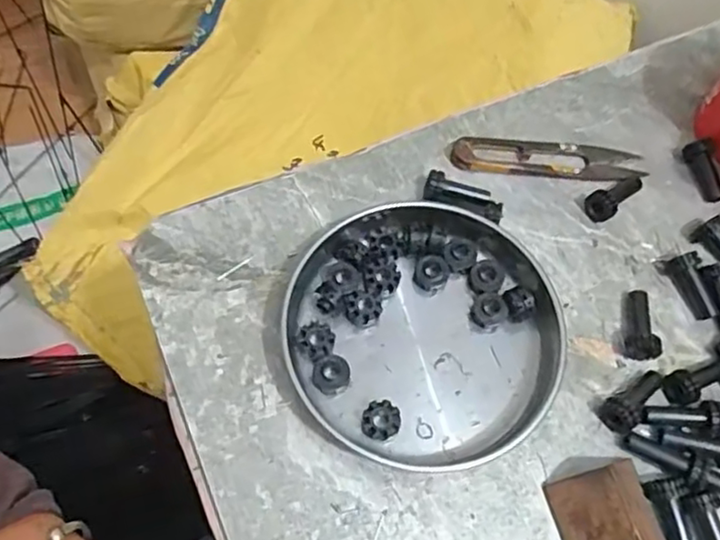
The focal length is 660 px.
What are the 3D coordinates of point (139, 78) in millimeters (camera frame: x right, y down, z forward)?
(-324, -282, 965)

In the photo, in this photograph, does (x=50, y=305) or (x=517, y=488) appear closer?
(x=517, y=488)

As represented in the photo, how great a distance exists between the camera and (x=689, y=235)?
15.51 inches

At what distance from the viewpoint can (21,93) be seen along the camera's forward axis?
4.852 feet

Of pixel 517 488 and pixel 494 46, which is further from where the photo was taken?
pixel 494 46

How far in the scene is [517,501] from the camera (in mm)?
322

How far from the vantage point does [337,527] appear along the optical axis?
313mm

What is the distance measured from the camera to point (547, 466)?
1.082 feet

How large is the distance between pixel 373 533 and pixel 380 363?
8.4cm

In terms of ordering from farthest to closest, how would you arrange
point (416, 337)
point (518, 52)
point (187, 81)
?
point (187, 81), point (518, 52), point (416, 337)

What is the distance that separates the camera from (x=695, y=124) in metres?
0.43

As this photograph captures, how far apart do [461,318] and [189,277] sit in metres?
0.15

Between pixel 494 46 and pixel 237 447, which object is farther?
pixel 494 46

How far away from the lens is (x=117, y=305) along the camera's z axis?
0.89m

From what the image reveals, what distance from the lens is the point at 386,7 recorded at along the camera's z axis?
84.4 centimetres

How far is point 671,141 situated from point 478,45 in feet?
1.45

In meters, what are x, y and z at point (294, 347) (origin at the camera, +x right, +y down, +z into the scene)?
(-0.035, 0.041, 0.343)

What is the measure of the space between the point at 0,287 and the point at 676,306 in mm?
1205

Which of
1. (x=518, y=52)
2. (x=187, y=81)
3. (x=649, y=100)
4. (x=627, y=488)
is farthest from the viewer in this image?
(x=187, y=81)

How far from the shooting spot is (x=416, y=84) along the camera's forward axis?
849 millimetres

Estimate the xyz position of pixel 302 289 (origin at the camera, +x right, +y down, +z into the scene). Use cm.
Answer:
(-3.2, 1.1, 35.9)

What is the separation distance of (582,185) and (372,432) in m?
0.20

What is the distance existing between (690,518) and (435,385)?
0.14m
